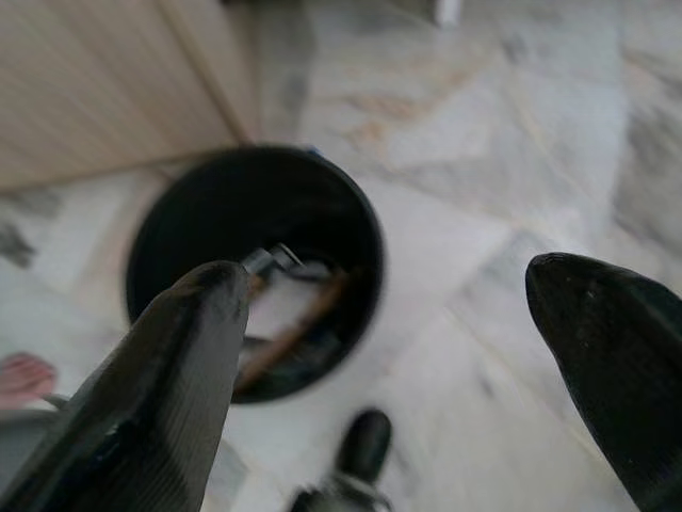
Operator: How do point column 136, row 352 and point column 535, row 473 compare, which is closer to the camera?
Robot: It looks like point column 136, row 352 is nearer.
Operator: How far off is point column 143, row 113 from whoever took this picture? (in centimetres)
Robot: Point column 143, row 113 sits about 69.1 cm away.
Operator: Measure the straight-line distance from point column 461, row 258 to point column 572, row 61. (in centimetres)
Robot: They're about 44.7 cm apart.
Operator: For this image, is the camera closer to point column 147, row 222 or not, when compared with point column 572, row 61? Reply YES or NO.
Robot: YES
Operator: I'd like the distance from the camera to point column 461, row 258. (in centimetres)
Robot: About 71.1 cm from the camera.
